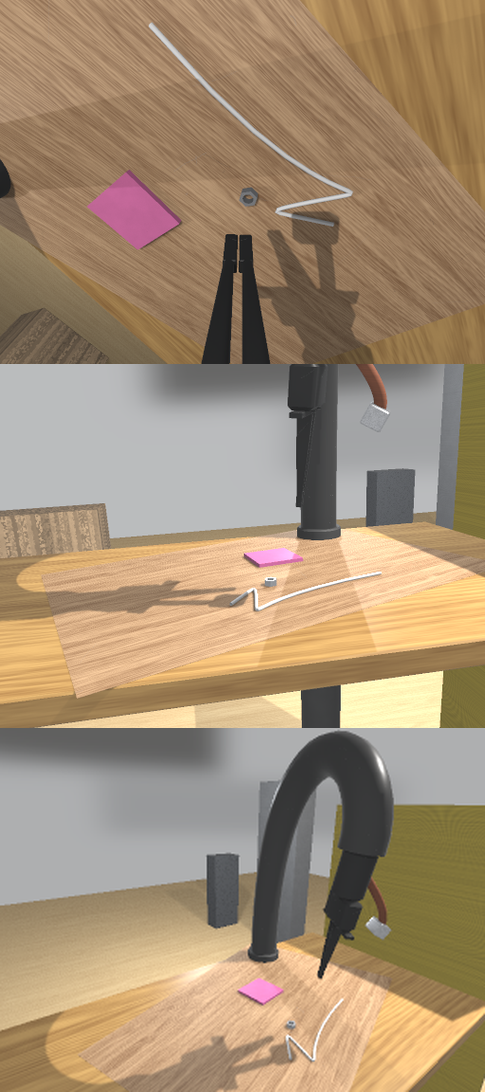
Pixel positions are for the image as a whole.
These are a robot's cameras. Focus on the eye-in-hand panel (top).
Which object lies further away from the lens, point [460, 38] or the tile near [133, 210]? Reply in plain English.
Seen from the camera, of point [460, 38] and the tile near [133, 210] the further one is the tile near [133, 210].
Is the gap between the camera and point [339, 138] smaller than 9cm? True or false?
false
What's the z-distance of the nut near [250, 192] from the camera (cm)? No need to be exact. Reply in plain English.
The camera sees the nut near [250, 192] at a depth of 23cm.
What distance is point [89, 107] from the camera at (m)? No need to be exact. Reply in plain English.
From where the picture was taken, point [89, 107] is about 0.22m away.
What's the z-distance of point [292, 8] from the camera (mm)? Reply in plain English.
Point [292, 8] is at a depth of 165mm.
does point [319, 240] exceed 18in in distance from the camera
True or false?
false
